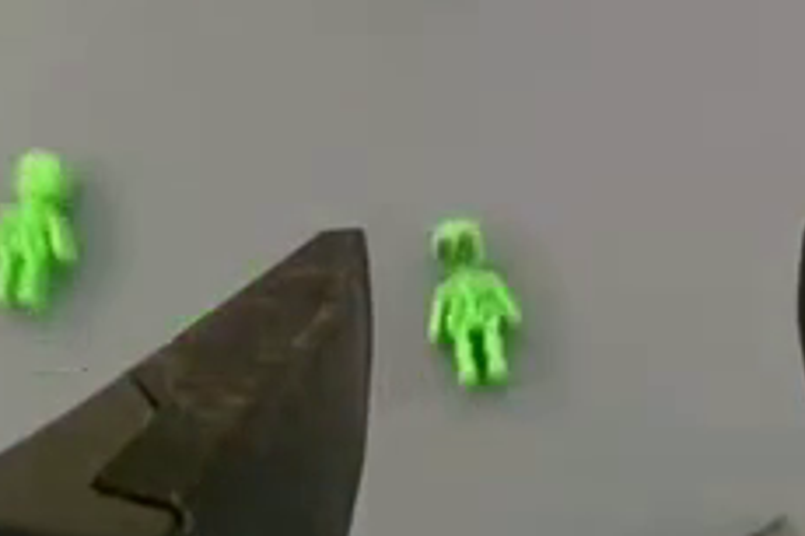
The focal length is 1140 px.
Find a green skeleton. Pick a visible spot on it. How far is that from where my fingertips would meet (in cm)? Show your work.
Where the fingertips would meet: at (583, 293), depth ≈ 10.9 cm
Green skeleton: at (474, 310), depth ≈ 23.9 cm
Forward = object depth - fingertip depth = 23.9 - 10.9 = 13.0 cm
Right of the fingertips ≈ -1.0 cm
Down from the fingertips ≈ 2.6 cm
Straight-line distance = sqrt(forward^2 + right^2 + down^2) = sqrt(13.0^2 + (-1.0)^2 + 2.6^2) = 13.3 cm
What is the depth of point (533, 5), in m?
0.28
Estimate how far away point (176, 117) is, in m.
0.28
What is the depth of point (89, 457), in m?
0.06
